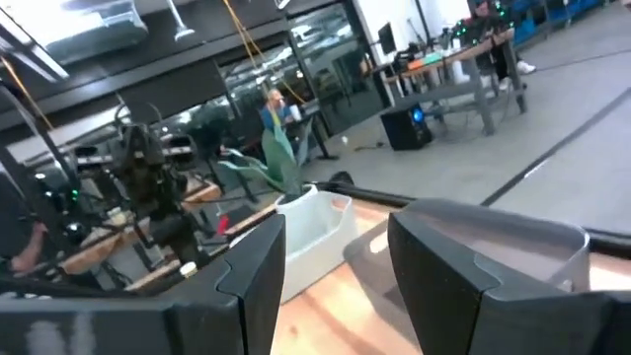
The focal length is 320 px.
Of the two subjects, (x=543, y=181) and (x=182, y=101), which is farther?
(x=182, y=101)

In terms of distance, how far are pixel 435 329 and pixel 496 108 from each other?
3663mm

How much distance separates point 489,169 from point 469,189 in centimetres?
31.3

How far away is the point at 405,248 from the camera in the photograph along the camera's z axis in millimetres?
91

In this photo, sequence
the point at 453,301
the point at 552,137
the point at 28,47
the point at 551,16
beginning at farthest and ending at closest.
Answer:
the point at 551,16, the point at 28,47, the point at 552,137, the point at 453,301

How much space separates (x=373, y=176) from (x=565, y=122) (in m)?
1.659

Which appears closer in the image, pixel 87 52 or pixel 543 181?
pixel 543 181

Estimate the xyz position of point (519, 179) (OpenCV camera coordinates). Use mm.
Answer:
(1339, 16, 2103)

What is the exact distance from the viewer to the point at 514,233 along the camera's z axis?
308 millimetres

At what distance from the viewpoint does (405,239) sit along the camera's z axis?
0.091m

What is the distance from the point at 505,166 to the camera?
2.351m

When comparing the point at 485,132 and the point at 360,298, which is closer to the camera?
the point at 360,298

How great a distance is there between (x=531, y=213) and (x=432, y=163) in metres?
1.284

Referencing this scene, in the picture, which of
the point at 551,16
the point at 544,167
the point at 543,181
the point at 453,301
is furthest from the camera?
the point at 551,16

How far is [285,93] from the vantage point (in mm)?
4321

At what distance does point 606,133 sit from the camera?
2.166 m

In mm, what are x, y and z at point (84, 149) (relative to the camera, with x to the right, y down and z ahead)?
(-365, -45, 502)

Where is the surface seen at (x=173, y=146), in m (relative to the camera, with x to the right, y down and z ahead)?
(-0.251, -0.055, 0.565)

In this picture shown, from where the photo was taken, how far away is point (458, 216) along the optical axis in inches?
14.33

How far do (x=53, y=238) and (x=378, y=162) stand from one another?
9.741 ft

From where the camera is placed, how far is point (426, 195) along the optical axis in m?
2.447

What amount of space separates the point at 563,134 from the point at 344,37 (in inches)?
122.00

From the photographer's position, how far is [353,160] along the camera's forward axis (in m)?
4.234
